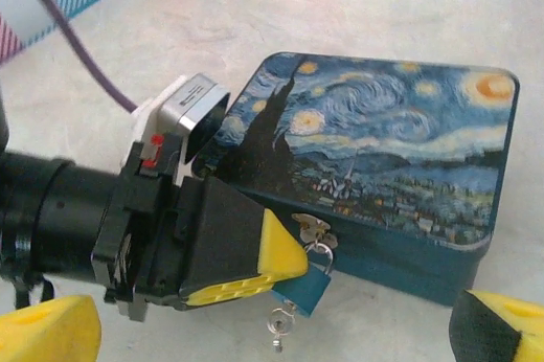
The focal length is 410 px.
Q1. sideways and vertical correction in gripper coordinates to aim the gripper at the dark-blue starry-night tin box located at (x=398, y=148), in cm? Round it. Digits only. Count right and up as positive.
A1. [7, -2]

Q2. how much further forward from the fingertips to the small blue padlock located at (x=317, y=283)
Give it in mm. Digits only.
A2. 97

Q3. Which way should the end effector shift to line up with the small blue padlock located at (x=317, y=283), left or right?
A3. right

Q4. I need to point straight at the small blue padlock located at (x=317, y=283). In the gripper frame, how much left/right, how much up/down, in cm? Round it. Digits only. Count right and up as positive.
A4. [2, -8]

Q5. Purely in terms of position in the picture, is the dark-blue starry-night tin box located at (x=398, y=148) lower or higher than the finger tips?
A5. higher

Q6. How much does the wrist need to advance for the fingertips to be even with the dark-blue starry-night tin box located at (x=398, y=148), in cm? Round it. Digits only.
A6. 14

